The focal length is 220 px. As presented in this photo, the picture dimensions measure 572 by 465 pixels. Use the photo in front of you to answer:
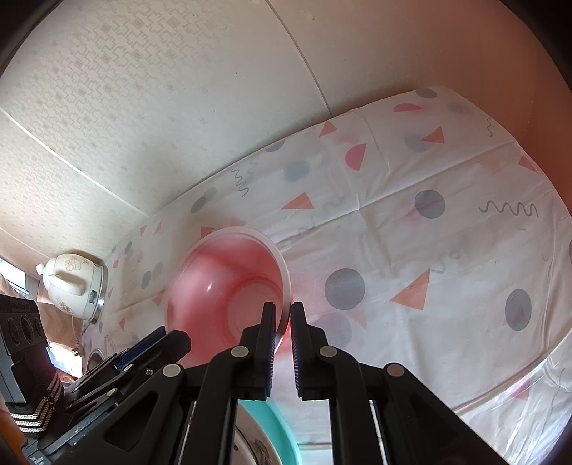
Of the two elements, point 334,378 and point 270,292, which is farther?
point 270,292

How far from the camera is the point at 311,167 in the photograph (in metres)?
0.229

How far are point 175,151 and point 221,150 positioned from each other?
0.075 m

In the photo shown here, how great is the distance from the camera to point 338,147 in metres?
0.221

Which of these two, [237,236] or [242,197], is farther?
[242,197]

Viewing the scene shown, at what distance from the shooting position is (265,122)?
29.2cm

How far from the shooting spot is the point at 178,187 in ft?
1.157

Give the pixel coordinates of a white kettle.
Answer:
(73,286)

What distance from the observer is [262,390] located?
0.067 metres

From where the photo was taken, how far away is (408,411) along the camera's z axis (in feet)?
0.146

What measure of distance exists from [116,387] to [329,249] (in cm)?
18.4

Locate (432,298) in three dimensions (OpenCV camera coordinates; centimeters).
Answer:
(10.6, 3.4, 12.6)

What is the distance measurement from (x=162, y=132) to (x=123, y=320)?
12.51 inches

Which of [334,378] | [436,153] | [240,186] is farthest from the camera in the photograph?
[240,186]

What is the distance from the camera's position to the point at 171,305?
166mm

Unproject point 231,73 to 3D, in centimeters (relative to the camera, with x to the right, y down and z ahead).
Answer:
(-6.5, -23.2, 21.5)

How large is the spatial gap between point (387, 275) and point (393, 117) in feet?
0.628

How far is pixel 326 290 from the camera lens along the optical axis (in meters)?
0.167

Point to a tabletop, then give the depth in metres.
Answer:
(447, 250), 0.131 metres
